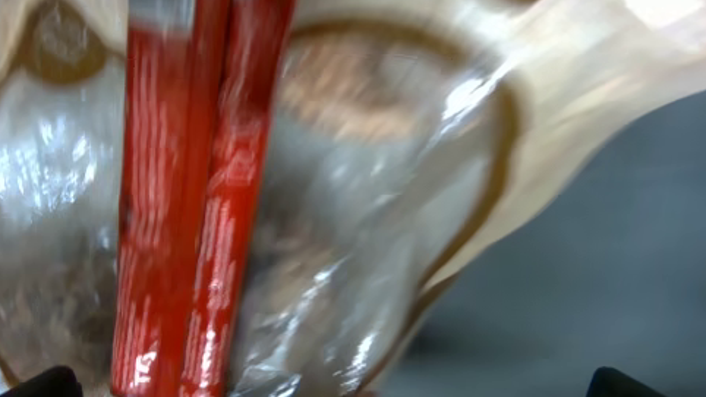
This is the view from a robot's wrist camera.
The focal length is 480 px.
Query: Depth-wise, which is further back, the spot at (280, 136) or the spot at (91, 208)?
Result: the spot at (91, 208)
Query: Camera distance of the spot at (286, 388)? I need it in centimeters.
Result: about 11.4 centimetres
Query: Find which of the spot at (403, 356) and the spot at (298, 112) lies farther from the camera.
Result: the spot at (403, 356)
